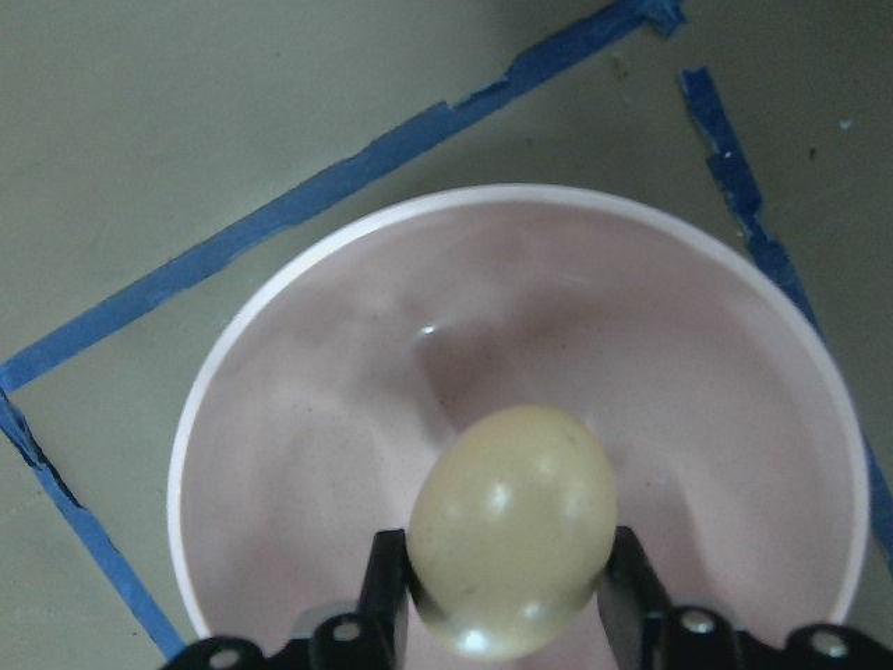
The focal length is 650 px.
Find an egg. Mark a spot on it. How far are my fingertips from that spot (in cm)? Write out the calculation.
Where the fingertips would meet: at (500, 569), depth ≈ 16.0 cm
Egg: at (512, 522), depth ≈ 14.2 cm
Ahead = object depth - fingertip depth = 14.2 - 16.0 = -1.8 cm
Right of the fingertips ≈ 0.1 cm
Down from the fingertips ≈ -1.7 cm
Total distance = sqrt(ahead^2 + right^2 + down^2) = sqrt((-1.8)^2 + 0.1^2 + (-1.7)^2) = 2.5 cm
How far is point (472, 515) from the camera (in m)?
0.143
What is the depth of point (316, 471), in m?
0.205
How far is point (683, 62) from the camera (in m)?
0.195
